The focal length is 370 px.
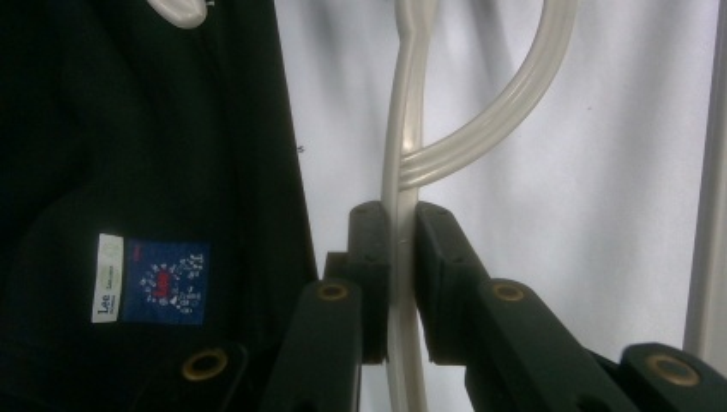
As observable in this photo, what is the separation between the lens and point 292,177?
18.0 centimetres

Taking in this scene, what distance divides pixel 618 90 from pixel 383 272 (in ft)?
0.460

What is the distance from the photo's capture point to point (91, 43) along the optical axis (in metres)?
0.215

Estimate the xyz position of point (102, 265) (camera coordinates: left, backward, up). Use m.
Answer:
(0.142, -0.202, -0.032)

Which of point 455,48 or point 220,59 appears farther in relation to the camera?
point 220,59

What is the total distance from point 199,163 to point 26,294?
4.36 inches

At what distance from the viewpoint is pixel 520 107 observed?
0.303ft

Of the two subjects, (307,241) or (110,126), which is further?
(110,126)

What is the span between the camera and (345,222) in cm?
16.8

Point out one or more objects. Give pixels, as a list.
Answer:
- table hanger (403, 129)

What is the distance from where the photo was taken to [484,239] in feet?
0.512

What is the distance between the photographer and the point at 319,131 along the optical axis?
0.173 m

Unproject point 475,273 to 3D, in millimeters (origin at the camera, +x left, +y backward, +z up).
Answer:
(-22, -71, -13)

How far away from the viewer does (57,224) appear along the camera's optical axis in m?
0.201

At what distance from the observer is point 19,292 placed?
19.6cm

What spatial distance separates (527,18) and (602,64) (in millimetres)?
37

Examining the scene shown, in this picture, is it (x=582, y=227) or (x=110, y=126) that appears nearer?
(x=582, y=227)

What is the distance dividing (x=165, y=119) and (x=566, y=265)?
0.737ft
